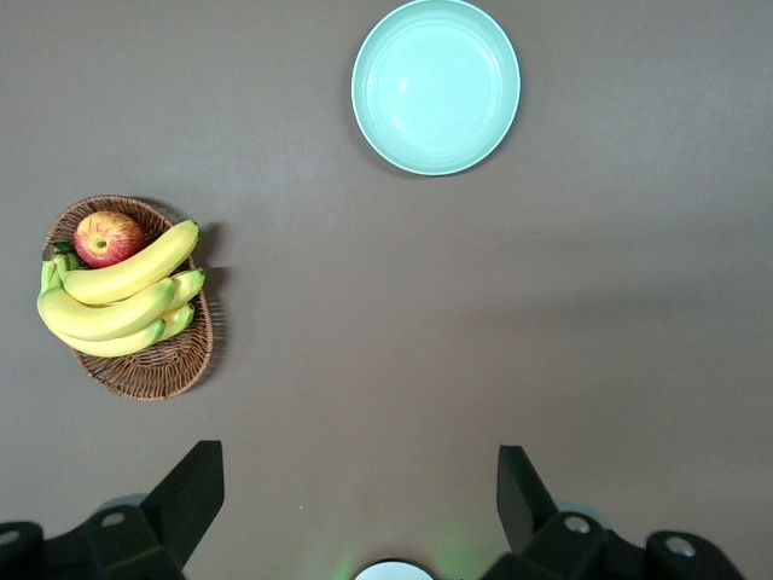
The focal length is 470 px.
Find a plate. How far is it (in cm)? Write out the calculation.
Pixel: (436, 77)
Edges: (352, 87), (519, 87)
Apparent span = 519 − 352 = 167 px
Physical span ≈ 19.9 cm
Depth = focal length × physical span / apparent span = 470 × 19.9 / 167 = 56.0 cm
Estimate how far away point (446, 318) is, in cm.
63.3
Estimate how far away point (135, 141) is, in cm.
60.2
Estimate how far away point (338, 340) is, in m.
0.646
